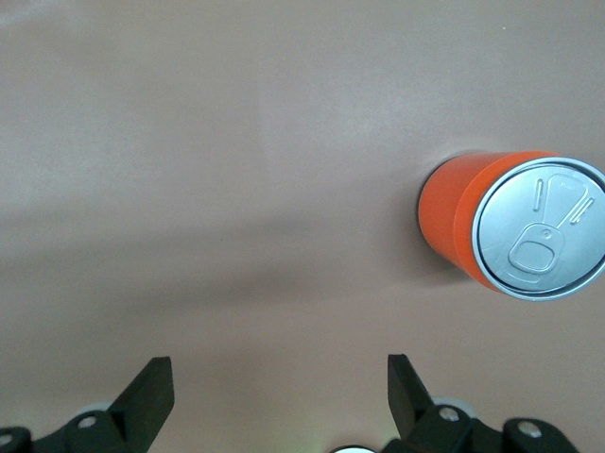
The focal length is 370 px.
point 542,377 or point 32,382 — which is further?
point 32,382

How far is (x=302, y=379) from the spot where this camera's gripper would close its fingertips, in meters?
0.570

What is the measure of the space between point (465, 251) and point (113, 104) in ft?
1.904

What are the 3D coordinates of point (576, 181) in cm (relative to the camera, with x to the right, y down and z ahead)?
(29.9, -5.1, 40.0)

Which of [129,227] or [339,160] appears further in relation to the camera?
[129,227]

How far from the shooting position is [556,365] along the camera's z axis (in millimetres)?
657

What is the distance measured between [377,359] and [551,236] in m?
0.377

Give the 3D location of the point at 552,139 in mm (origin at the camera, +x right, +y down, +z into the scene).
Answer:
(396, -142, 579)

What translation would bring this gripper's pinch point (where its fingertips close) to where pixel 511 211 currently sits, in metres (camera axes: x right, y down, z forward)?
(0.244, -0.078, 0.246)

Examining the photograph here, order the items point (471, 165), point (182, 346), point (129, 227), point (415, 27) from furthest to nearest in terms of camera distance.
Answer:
point (182, 346)
point (129, 227)
point (415, 27)
point (471, 165)

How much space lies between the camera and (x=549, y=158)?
0.395 meters

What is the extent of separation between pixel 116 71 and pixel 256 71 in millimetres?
228

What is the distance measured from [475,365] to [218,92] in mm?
656

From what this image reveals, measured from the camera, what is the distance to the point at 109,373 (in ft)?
2.303

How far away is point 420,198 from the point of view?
1.952 ft

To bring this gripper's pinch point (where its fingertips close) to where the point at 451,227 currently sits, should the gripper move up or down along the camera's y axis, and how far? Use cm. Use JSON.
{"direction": "up", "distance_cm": 6.0}

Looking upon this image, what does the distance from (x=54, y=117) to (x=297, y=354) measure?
23.11 inches

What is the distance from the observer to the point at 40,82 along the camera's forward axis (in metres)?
0.595

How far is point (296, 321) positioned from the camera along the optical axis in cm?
66.2

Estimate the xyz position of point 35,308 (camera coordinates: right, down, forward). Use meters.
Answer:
(-0.505, 0.151, 0.679)

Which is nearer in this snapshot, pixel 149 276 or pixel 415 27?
pixel 415 27

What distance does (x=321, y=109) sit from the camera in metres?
0.585

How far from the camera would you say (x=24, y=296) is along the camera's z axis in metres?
0.675

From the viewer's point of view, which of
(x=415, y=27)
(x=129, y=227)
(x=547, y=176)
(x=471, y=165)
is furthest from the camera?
(x=129, y=227)

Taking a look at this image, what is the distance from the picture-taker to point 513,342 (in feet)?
2.139

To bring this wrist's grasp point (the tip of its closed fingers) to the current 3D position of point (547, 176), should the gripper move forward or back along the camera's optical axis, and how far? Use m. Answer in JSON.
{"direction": "forward", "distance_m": 0.236}

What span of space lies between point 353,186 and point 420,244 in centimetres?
15.3
